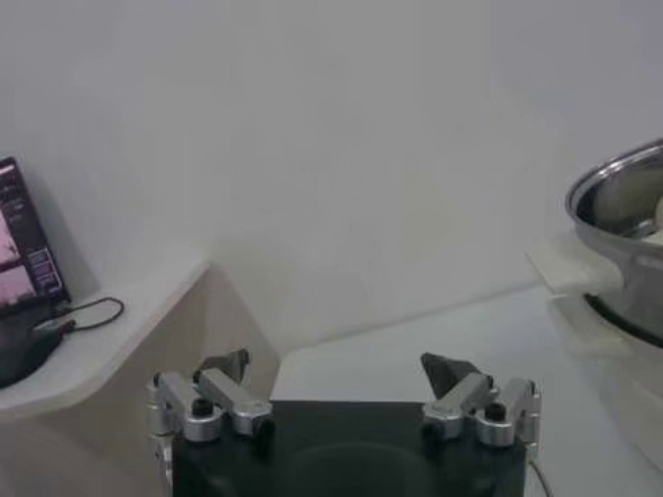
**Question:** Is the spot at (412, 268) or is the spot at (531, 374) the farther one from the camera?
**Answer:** The spot at (412, 268).

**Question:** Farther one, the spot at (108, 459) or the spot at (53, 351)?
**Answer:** The spot at (108, 459).

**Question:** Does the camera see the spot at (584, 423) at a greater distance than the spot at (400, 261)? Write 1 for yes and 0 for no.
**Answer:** 0

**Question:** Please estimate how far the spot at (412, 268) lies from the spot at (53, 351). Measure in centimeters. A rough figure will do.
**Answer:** 50cm.

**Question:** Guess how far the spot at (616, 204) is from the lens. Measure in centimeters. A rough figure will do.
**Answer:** 41cm.

